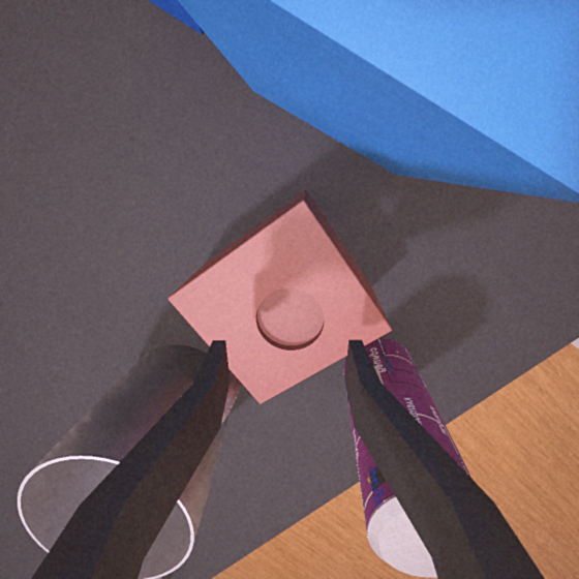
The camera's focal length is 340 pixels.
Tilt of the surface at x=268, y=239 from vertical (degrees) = 90°
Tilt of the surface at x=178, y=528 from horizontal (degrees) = 89°
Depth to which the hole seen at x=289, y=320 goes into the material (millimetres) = 6 mm
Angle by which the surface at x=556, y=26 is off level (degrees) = 0°
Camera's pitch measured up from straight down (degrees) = 21°
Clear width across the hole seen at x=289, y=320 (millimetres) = 37 mm
